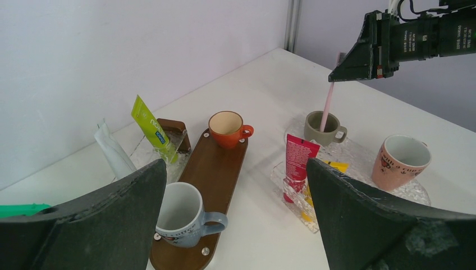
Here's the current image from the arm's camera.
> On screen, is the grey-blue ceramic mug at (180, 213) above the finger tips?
no
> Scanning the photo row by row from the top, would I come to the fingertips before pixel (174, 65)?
no
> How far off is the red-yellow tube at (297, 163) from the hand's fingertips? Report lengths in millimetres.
roughly 216 millimetres
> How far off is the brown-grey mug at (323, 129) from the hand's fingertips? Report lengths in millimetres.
roughly 381 millimetres
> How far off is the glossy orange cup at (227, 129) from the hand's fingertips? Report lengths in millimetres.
roughly 317 millimetres
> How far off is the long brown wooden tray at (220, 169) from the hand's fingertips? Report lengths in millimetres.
roughly 308 millimetres
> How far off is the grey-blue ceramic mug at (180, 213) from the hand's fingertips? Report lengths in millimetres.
roughly 219 millimetres
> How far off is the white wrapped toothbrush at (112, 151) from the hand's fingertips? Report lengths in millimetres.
roughly 258 millimetres
